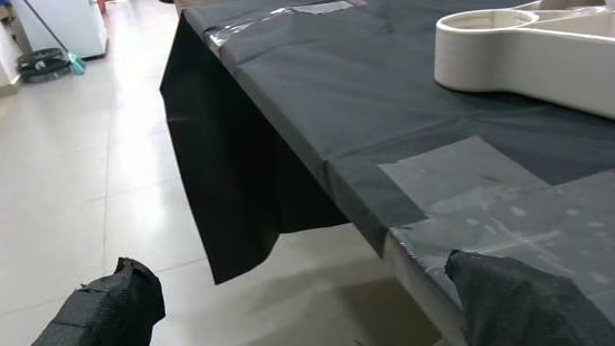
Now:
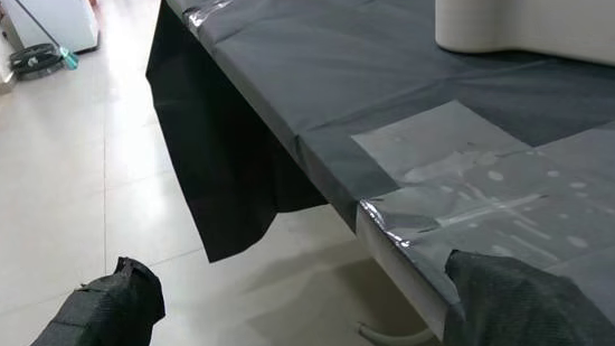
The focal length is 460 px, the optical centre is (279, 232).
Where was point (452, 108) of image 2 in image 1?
[474, 143]
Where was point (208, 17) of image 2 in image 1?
[230, 38]
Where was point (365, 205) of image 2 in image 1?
[394, 232]
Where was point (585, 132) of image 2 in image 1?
[600, 174]
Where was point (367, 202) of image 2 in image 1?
[396, 229]
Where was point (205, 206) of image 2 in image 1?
[209, 218]
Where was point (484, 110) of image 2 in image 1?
[504, 147]
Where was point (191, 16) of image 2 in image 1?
[212, 35]
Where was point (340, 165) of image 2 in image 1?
[369, 192]
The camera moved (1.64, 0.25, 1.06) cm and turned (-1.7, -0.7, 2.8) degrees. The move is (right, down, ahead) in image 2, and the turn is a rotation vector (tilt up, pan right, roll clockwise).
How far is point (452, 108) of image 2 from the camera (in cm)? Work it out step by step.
Same point in image 1: (474, 143)
Lens distortion: small
With the camera's turn undone = (474, 143) rotated by (1.7, 0.7, -2.8) degrees = (477, 119)
Shift in x = 477 - 452 = 25 px
Pixels from centre = 477 - 279 = 198 px
Depth = (focal length * move right - pixels from centre * move ahead) / shift = (460 * 1.64 - 198 * 1.06) / 25 = (754.4 - 209.88) / 25 = 544.52 / 25 = 21.8 cm
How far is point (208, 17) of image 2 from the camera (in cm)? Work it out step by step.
Same point in image 1: (230, 38)
Lens distortion: small
With the camera's turn undone = (230, 38) rotated by (1.7, 0.7, -2.8) degrees = (225, 25)
Shift in x = 225 - 208 = 17 px
Pixels from centre = 225 - 279 = -54 px
Depth = (focal length * move right - pixels from centre * move ahead) / shift = (460 * 1.64 - (-54) * 1.06) / 17 = (754.4 - (-57.24)) / 17 = 811.64 / 17 = 47.7 cm
